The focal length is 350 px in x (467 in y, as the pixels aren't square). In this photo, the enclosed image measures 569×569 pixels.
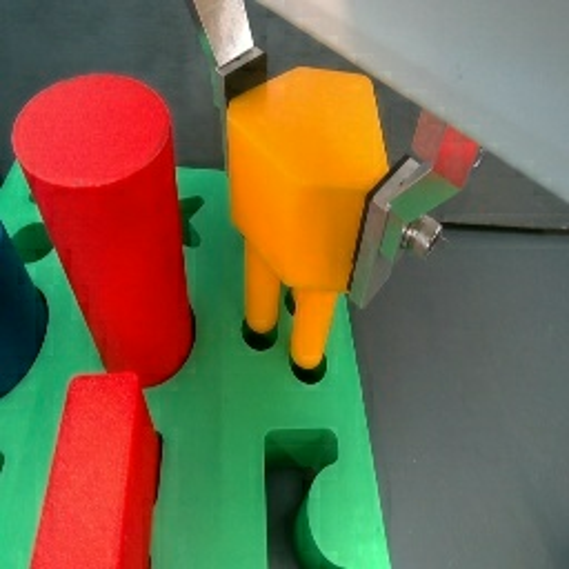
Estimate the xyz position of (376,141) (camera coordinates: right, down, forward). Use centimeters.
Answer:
(3.6, -3.9, 12.5)

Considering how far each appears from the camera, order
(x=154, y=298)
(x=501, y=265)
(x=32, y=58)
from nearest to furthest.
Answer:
(x=154, y=298), (x=32, y=58), (x=501, y=265)

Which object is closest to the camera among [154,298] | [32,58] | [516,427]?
[154,298]

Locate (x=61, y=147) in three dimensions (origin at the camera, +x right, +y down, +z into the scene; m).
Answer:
(-0.069, -0.033, 0.110)

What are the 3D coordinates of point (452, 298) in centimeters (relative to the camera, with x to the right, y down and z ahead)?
(15.3, 0.8, 30.3)

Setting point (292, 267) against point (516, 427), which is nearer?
point (292, 267)

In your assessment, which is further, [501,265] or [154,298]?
[501,265]

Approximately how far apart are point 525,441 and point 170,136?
0.28 meters

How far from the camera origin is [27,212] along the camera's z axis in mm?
225

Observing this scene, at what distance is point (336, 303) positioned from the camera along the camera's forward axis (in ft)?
0.73

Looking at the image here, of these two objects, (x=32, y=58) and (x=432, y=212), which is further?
(x=432, y=212)

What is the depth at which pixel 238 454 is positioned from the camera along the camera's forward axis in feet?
0.56

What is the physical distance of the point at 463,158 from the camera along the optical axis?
8.9 cm

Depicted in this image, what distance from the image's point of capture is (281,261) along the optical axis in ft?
0.43

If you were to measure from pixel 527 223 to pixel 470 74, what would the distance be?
1.185 feet

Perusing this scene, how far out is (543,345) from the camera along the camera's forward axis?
0.29 meters

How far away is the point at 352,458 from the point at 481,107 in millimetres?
144

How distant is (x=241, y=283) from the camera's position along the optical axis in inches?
8.68

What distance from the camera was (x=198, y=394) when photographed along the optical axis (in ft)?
0.60

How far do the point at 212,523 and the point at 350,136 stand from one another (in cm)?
13.6

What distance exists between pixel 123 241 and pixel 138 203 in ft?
0.04

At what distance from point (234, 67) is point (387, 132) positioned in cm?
22.4

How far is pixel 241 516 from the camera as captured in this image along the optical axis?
158mm
